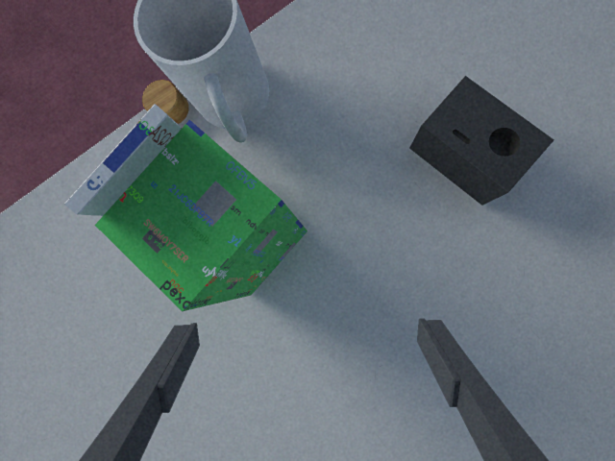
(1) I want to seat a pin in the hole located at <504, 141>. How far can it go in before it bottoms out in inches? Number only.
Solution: 0.7
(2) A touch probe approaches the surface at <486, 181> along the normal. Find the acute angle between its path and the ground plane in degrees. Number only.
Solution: 1
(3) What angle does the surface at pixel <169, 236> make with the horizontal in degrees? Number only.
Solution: 0
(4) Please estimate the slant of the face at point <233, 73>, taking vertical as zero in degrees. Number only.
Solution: 0
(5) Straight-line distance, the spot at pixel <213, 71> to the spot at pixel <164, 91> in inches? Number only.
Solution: 4.0
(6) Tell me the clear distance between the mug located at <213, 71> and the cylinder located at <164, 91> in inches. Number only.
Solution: 0.3
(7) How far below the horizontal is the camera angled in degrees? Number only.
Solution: 81
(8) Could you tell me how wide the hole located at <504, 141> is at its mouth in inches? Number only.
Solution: 0.9
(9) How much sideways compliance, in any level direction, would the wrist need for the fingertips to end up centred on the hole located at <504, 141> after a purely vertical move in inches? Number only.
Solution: 7.2
